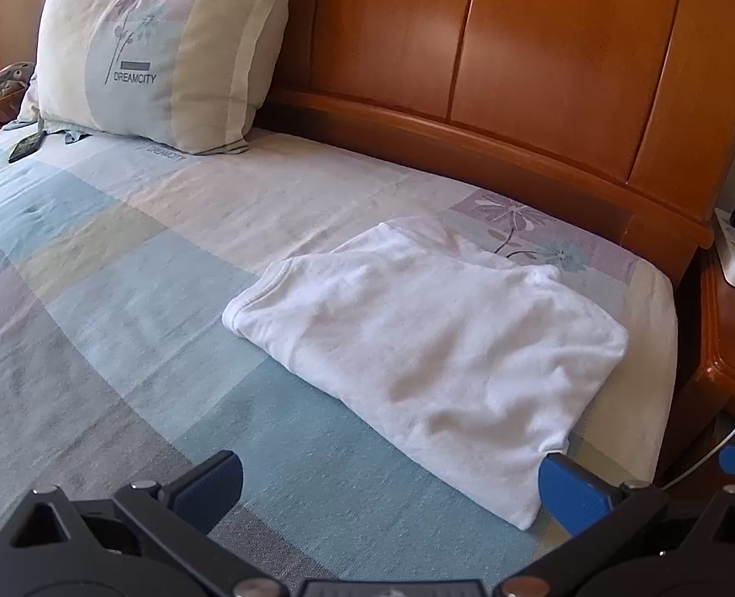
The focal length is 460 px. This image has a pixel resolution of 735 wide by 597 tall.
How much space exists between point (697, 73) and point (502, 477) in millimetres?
500

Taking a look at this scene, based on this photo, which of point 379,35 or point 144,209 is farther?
point 379,35

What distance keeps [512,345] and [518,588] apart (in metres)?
0.29

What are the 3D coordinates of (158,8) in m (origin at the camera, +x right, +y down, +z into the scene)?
(-0.329, -0.464, 0.557)

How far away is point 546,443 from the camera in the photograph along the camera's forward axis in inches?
10.72

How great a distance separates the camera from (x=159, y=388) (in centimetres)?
31.7

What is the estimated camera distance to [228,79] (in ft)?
1.99

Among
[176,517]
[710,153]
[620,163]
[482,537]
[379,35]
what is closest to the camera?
[176,517]

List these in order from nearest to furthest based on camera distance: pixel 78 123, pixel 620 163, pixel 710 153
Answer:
pixel 710 153 → pixel 620 163 → pixel 78 123

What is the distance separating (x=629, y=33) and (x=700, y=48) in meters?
0.09

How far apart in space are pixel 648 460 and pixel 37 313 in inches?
22.42

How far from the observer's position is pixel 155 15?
1.836 feet

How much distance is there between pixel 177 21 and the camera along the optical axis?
0.55 meters

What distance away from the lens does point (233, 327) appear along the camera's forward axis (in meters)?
0.34

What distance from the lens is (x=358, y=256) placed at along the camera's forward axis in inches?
15.38

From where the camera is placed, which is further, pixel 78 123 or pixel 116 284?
pixel 78 123

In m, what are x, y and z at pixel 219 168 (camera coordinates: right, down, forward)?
(-0.213, -0.191, 0.618)

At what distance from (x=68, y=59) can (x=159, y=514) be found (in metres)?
0.94

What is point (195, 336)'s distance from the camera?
361mm

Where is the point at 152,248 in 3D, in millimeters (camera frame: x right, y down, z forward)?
(-234, -59, 459)

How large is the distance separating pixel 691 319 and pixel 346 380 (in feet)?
1.46

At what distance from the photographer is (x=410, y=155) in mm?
651

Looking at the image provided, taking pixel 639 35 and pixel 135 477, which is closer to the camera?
pixel 135 477
